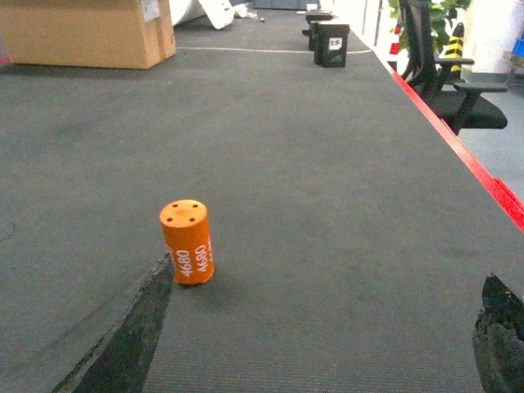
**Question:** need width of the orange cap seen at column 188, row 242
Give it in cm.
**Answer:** 4.2 cm

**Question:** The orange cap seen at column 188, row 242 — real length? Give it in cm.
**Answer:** 8.6 cm

